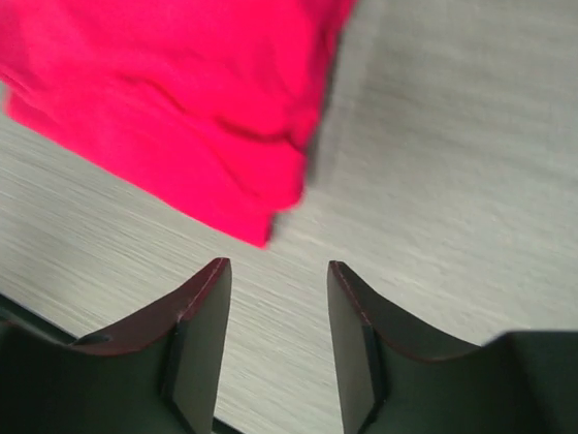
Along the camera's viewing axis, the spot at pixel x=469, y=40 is 178 mm out.
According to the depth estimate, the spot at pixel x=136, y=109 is 236 mm from the camera.
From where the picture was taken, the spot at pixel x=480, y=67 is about 180 mm away.
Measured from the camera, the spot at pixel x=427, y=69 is 188 mm away.
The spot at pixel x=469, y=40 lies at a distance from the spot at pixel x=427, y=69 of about 20 mm.
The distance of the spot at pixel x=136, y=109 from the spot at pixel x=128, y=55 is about 30 mm.
